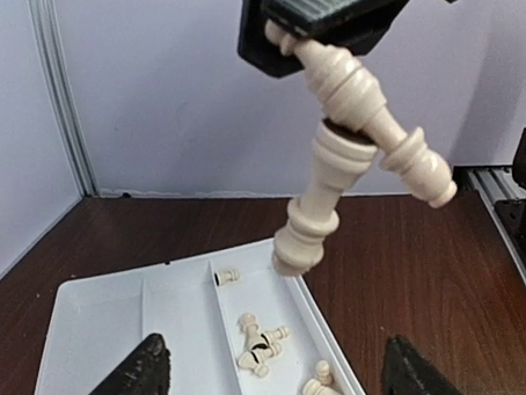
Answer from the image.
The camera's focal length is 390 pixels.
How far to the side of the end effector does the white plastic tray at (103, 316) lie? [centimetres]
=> left 19.9 centimetres
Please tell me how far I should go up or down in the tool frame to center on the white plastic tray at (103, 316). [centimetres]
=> down 24.7 centimetres
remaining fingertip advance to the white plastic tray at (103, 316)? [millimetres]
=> 218 millimetres
